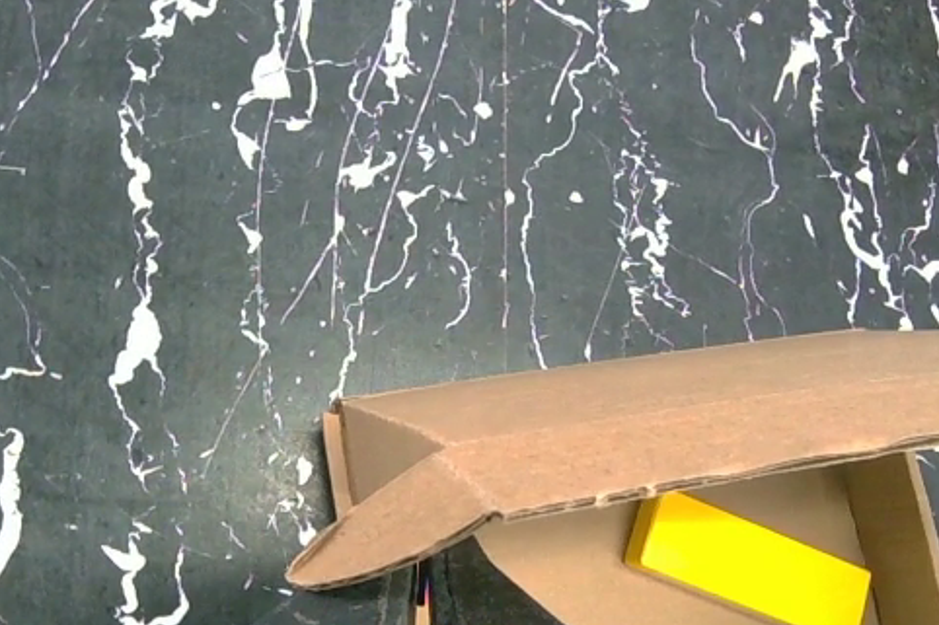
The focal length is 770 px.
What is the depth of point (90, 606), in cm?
23.7
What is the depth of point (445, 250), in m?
0.280
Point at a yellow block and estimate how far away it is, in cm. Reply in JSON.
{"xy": [684, 540], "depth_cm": 26.0}
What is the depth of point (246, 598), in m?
0.246
